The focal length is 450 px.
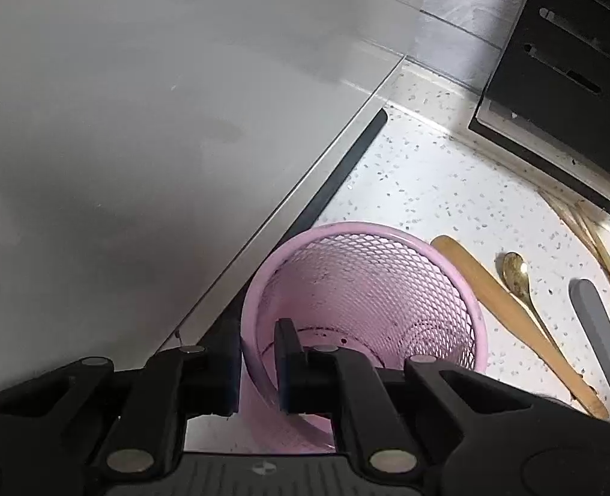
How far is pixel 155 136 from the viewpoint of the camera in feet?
0.315

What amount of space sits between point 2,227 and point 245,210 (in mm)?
119

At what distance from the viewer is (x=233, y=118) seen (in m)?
0.127

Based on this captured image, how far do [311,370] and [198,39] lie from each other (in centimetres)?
8.0

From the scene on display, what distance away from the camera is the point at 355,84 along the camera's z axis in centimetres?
23.2

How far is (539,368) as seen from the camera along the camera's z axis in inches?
10.27

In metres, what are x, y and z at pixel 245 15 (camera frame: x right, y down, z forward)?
(-0.014, -0.058, 0.101)

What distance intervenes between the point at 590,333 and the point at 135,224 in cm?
31.1

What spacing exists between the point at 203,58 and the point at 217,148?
36 mm

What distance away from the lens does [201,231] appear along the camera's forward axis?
150 millimetres

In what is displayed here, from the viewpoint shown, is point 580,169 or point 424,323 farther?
point 580,169

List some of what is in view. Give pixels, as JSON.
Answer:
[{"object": "pink mesh cup", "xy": [356, 292]}]

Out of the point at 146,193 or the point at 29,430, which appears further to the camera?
the point at 146,193

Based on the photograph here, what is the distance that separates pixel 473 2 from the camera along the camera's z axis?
286 millimetres

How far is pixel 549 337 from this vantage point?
27.4 cm

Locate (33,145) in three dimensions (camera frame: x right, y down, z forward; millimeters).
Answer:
(-45, -17, 63)

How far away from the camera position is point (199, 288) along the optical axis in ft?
0.570

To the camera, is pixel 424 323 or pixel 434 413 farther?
pixel 424 323
